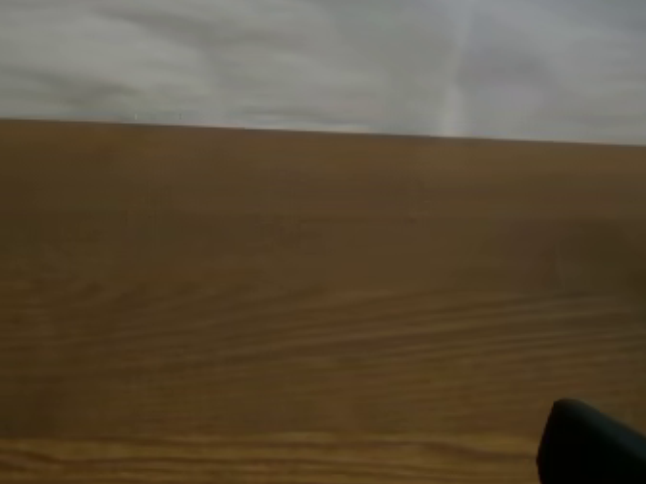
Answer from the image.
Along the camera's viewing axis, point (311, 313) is 40.3 centimetres out.
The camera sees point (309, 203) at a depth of 52.7 centimetres.
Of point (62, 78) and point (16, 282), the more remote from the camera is point (62, 78).
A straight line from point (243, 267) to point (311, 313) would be 6.4 centimetres long.
